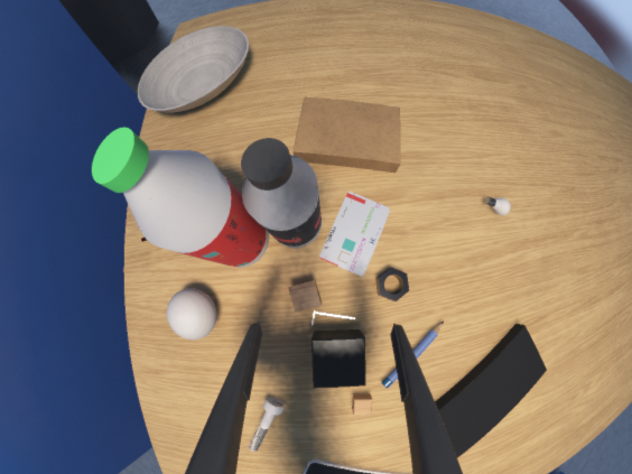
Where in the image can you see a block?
[305,296]

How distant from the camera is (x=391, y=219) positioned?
11.59 inches

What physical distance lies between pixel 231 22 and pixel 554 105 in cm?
68.0

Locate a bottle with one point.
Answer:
(279, 198)

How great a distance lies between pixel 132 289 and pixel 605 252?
0.777 metres

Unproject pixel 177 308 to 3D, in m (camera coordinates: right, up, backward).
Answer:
(-0.138, -0.072, -0.230)

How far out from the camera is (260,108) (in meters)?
0.334

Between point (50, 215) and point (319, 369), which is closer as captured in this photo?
point (319, 369)

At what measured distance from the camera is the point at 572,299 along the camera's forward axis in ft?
0.841

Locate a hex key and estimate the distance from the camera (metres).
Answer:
[327,314], 0.275 metres

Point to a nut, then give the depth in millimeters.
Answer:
(401,284), 270 millimeters

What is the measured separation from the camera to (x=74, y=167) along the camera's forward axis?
39.4 cm

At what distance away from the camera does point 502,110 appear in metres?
0.321

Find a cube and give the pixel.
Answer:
(338, 359)

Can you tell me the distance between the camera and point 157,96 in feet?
1.077

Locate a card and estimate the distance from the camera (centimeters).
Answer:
(354,233), 29.2 centimeters

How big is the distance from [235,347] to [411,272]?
219 mm

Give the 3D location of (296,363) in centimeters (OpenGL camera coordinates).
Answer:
(-2.2, -14.1, -26.8)

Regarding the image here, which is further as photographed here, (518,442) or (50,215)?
(50,215)

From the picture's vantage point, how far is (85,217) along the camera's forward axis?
437 millimetres

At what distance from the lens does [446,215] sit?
0.292 metres

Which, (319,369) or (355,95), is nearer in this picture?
(319,369)

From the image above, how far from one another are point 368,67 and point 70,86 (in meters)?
0.646
